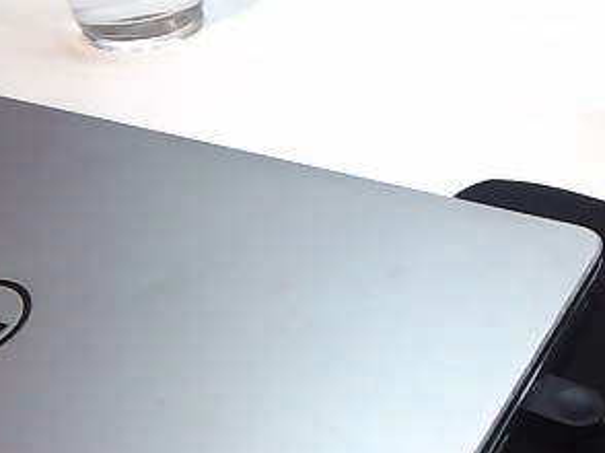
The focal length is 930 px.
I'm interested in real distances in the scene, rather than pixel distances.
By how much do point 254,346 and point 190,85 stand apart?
0.732 feet

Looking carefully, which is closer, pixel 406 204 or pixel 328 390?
pixel 328 390

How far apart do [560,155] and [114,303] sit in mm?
185

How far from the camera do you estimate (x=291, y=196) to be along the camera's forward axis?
0.318m

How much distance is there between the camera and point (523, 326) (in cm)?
25.0

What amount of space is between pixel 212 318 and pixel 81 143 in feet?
0.405

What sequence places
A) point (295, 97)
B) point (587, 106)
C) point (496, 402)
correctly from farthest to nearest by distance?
point (295, 97) → point (587, 106) → point (496, 402)

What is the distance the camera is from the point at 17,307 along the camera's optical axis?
28.9 centimetres

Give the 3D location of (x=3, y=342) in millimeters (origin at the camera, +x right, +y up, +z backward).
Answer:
(-84, -33, -276)

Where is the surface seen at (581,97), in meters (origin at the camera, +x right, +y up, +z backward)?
(0.121, 0.056, -0.402)

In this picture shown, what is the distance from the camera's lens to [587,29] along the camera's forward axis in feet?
1.495

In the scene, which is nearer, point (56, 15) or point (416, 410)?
point (416, 410)

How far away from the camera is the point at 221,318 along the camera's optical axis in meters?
0.271

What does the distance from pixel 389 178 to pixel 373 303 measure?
0.359ft

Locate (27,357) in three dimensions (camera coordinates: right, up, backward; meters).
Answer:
(-0.075, -0.037, -0.269)

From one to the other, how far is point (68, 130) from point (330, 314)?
0.158 metres

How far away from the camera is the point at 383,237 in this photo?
0.959ft

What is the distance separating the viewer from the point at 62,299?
0.948 ft

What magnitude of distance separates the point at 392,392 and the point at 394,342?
0.062ft

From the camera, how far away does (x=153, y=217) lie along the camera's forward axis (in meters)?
0.320

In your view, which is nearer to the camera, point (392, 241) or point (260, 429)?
point (260, 429)

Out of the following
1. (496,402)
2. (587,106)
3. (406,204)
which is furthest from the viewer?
(587,106)

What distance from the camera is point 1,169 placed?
35.8 cm
